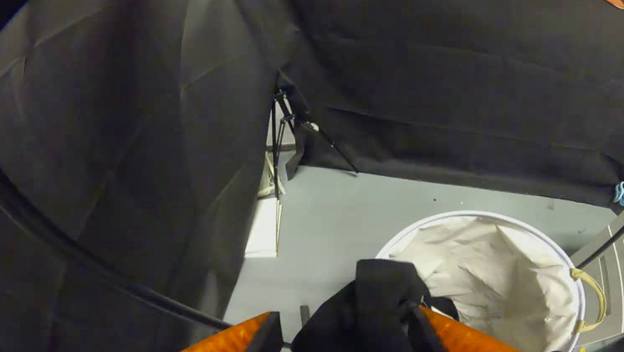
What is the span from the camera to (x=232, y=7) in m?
0.628

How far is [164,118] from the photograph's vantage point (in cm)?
59.6

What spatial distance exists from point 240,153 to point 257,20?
0.488 metres

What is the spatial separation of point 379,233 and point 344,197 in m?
0.219

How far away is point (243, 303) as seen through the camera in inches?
32.00

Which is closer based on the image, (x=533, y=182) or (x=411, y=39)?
(x=411, y=39)

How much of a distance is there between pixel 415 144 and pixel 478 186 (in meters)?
0.348

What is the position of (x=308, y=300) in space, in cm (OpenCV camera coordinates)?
(-2.1, 45.5, 78.2)

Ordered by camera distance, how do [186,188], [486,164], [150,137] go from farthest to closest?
[486,164] > [186,188] > [150,137]

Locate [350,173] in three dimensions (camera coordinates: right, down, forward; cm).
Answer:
(15.9, -1.1, 111.5)

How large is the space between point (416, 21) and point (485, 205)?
0.805 metres

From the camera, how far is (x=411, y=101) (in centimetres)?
79.9

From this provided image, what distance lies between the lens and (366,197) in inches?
40.16

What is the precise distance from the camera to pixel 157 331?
1.772 feet

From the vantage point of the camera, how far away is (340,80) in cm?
82.5

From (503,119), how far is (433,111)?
0.249 m

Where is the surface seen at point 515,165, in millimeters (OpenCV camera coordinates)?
(780, -65, 815)

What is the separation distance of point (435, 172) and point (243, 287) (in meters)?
0.879

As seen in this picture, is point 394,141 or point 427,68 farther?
point 394,141

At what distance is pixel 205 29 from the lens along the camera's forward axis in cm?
60.7

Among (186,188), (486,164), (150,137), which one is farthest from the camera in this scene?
(486,164)

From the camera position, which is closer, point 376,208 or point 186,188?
point 186,188

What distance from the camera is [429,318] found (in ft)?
0.378
